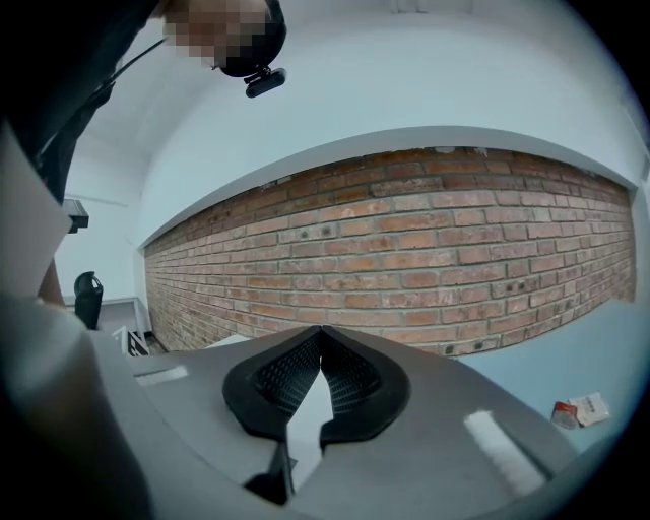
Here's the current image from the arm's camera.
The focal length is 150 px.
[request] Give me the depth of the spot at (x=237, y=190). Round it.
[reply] I'd say 0.56 m.
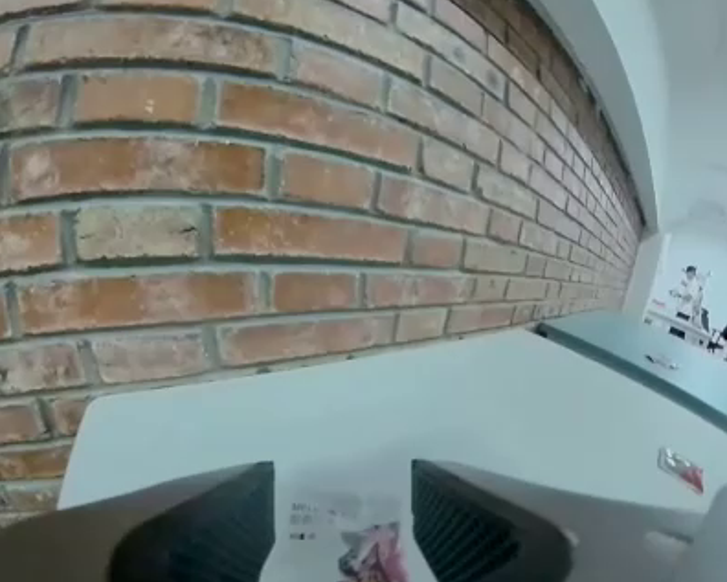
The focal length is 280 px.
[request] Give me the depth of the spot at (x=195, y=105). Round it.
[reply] I'd say 0.19 m.
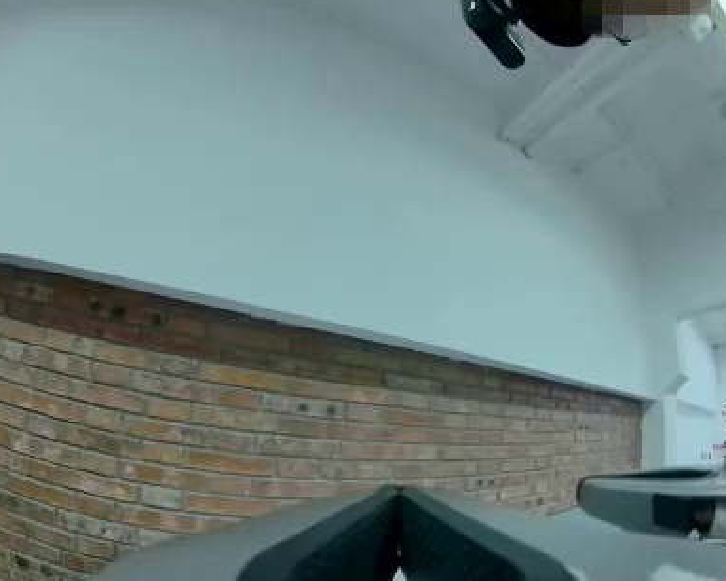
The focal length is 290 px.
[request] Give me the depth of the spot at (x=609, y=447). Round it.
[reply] I'd say 1.21 m.
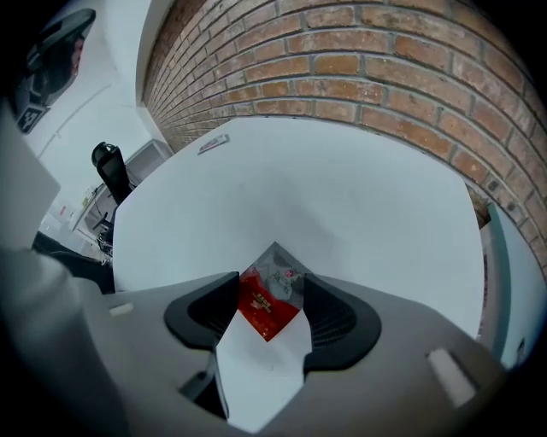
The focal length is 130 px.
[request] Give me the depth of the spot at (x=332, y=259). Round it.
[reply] I'd say 0.11 m.
